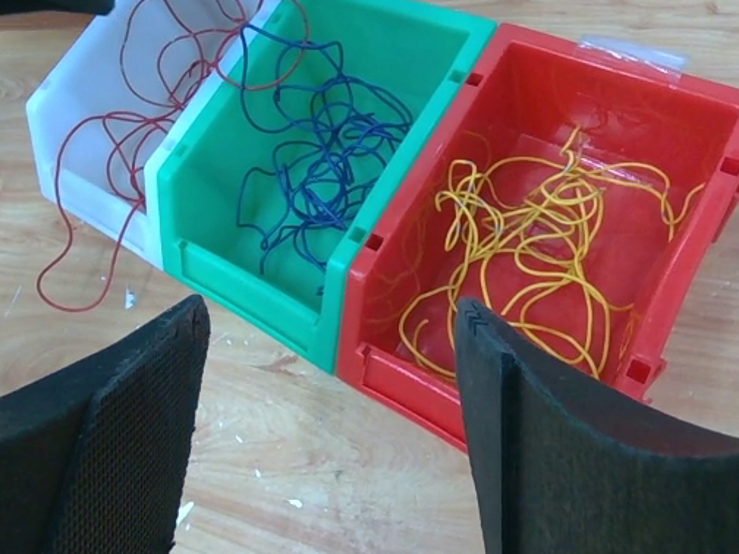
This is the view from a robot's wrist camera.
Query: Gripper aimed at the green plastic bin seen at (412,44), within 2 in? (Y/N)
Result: N
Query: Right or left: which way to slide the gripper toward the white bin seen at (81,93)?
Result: left
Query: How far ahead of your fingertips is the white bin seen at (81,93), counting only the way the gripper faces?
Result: 9 in
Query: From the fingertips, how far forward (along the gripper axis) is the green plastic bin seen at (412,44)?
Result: 8 in
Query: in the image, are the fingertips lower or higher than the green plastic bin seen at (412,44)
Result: lower
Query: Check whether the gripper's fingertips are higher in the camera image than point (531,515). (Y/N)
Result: Y
